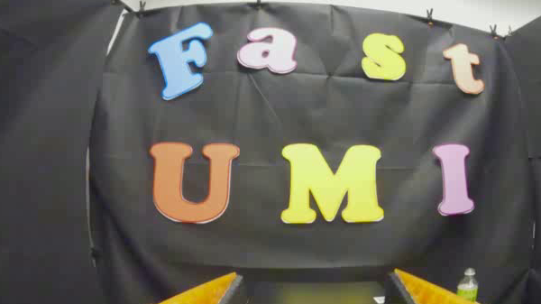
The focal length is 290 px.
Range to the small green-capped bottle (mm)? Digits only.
576
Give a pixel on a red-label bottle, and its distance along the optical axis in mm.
not in the image
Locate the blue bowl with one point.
not in the image
